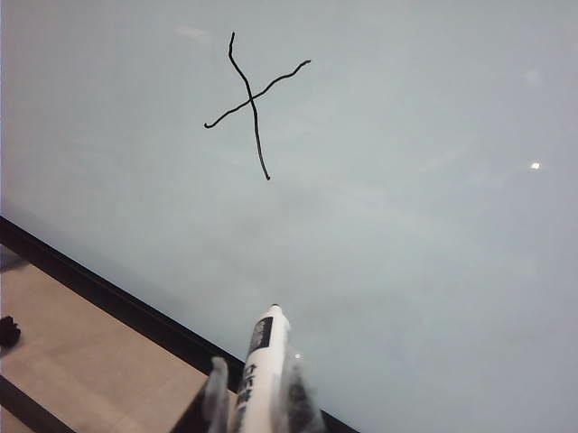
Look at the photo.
<question>Work out which of pixel column 493, row 59 and pixel column 425, row 365 is closer to the camera.</question>
<answer>Pixel column 493, row 59</answer>
<question>Work out which of pixel column 416, row 196 and pixel column 210, row 69 is closer to the camera.</question>
<answer>Pixel column 416, row 196</answer>
<question>Work out which of pixel column 270, row 23 and pixel column 121, row 85 is closer to the camera.</question>
<answer>Pixel column 270, row 23</answer>
<question>From where this photo was taken, how far away is pixel column 116, row 291? (in centimeters)</question>
<answer>50.3 cm</answer>
<question>What's the as-the-crow-flies distance from pixel column 493, row 59 to pixel column 425, row 365? (in centimeters)</question>
<answer>24.4 cm</answer>
<question>Distance of pixel column 116, row 291 relative to pixel column 210, row 69? (in centimeters)</question>
<answer>29.5 cm</answer>
